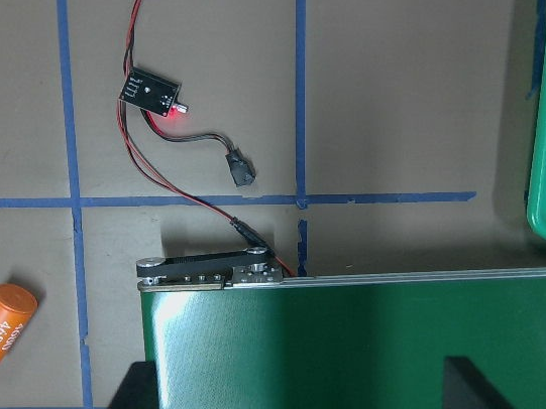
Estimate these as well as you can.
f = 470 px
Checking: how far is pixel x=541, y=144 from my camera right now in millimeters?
roughly 475 mm

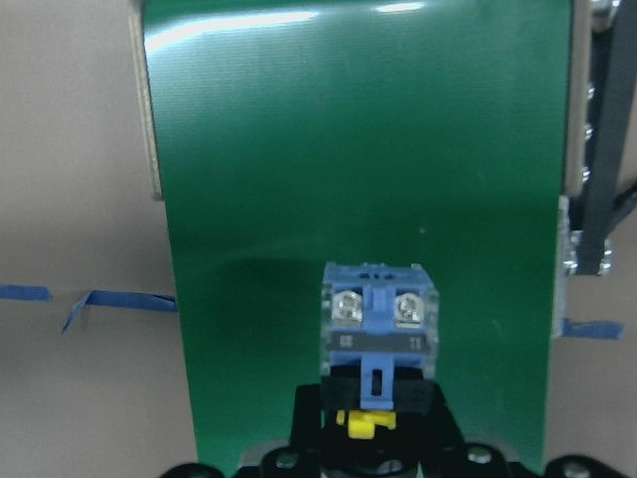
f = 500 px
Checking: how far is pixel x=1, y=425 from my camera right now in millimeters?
roughly 355 mm

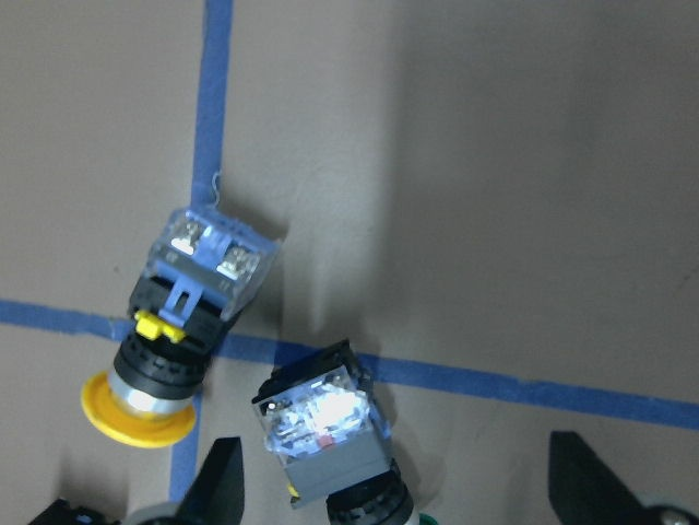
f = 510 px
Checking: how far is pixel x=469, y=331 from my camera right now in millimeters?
roughly 184 mm

